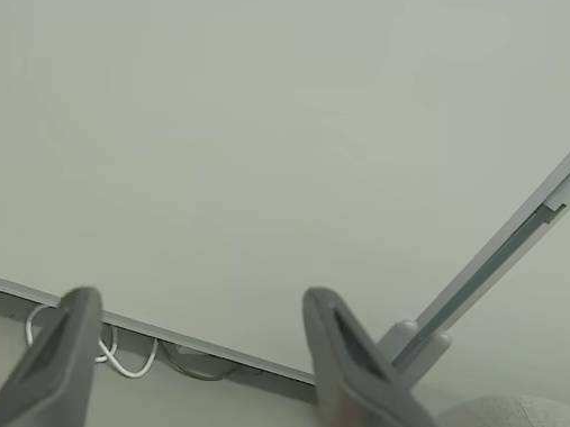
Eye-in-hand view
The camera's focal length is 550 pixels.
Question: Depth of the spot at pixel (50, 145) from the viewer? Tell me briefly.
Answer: I'd estimate 61.1 centimeters.

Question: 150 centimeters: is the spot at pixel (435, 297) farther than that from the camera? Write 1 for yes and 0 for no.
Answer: 0

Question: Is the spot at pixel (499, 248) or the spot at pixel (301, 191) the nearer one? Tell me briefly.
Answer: Should be the spot at pixel (301, 191).

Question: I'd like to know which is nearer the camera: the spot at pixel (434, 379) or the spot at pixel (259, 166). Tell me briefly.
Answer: Pretty sure it's the spot at pixel (259, 166).

